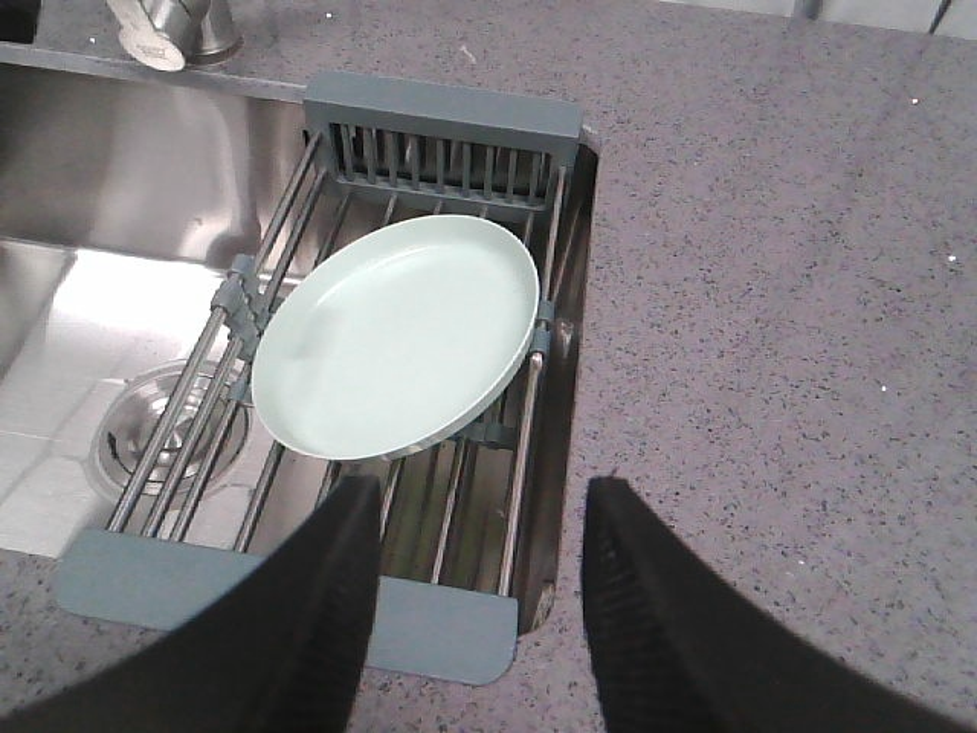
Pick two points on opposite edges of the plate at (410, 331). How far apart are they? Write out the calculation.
Actual span ≈ 17.9 cm
Endpoints: (269, 433), (527, 249)
Span in the image = √((527 - 269)² + (433 - 249)²) = 317 px
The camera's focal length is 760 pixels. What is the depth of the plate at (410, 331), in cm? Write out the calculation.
Distance from the camera = focal length × actual span / span in the image = 760 × 17.9 / 317 = 42.9 cm
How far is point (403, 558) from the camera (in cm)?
41.6
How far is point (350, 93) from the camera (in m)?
0.530
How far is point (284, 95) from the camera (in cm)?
53.6
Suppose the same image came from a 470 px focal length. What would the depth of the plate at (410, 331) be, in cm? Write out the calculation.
Distance from the camera = focal length × actual span / span in the image = 470 × 17.9 / 317 = 26.5 cm
